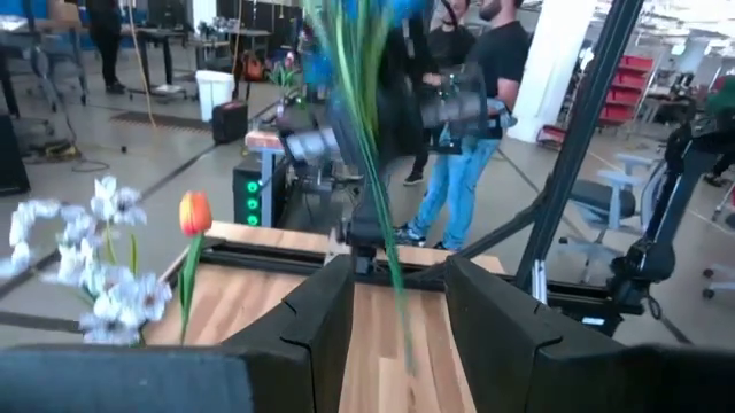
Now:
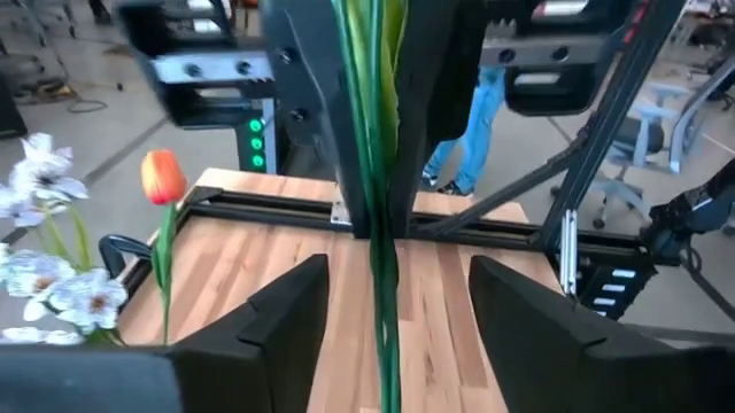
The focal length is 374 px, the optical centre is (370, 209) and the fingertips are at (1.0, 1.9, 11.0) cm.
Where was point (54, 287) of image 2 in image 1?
[116, 288]
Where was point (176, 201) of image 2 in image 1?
[205, 233]
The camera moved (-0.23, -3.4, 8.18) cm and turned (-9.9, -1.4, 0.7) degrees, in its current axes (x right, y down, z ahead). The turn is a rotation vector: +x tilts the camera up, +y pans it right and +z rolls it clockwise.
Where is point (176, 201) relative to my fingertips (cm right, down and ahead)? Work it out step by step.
In image 1: (205, 233)
Lens distortion: small
With the camera's turn undone = (205, 233) rotated by (9.9, 1.4, -0.7) degrees = (215, 170)
Shift in x = 215 − 176 = 39 px
Pixels from centre = 215 − 370 = -155 px
Depth = (focal length × move right − pixels from centre × move ahead) / shift = (374 × (-0.23) − (-155) × 8.18) / 39 = (-86.02 − (-1267.9)) / 39 = 1181.88 / 39 = 30.3 cm
Right of the camera ≈ -15.9 cm
Down from the camera ≈ -0.7 cm
From the fingertips = (right, down, depth) − fingertips = (-15.9, -0.7, 30.3) − (1.0, 1.9, 11.0) = (-16.9, -2.6, 19.3) cm
Is that point where the fingertips would close? no
